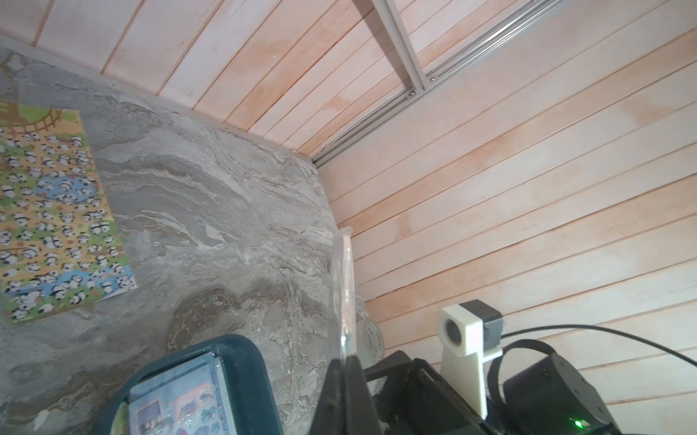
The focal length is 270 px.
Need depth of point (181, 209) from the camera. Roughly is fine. 39 centimetres
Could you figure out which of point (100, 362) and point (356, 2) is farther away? Point (356, 2)
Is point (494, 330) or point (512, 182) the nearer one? Point (494, 330)
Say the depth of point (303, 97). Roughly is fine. 62 centimetres
